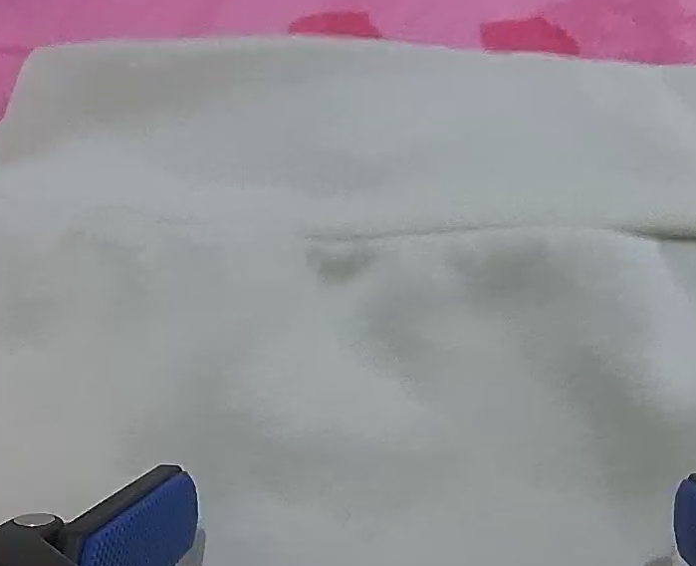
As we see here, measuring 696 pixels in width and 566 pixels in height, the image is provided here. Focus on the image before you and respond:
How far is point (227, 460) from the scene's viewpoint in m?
0.174

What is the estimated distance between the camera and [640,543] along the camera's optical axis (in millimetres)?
162

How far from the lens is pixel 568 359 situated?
188mm

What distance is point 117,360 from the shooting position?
7.41 inches

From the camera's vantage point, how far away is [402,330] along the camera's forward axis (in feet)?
0.642

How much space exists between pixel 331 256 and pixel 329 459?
5.8cm

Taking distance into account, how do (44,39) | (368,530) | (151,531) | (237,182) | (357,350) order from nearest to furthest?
(151,531)
(368,530)
(357,350)
(237,182)
(44,39)

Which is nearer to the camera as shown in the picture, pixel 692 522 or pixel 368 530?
pixel 692 522

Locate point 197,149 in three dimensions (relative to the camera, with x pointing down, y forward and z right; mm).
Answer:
(-43, 236, -49)

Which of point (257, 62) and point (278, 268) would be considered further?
point (257, 62)

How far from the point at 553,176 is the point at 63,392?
15.4cm

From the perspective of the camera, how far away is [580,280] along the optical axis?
0.646 feet

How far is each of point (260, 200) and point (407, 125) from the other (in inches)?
2.14

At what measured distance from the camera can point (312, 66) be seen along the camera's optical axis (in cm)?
25.0

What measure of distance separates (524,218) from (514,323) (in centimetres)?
3.4

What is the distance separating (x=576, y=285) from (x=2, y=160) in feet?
0.651

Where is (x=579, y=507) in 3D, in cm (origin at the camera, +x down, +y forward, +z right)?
(5.5, 16.9, 5.5)

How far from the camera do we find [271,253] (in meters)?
0.207

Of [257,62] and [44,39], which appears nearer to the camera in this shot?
[257,62]

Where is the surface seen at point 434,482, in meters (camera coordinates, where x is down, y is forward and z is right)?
(0.048, 0.173, 0.020)

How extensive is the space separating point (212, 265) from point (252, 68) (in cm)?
8.3

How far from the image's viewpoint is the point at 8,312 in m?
0.194

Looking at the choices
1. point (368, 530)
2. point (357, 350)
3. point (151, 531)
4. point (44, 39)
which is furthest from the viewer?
point (44, 39)
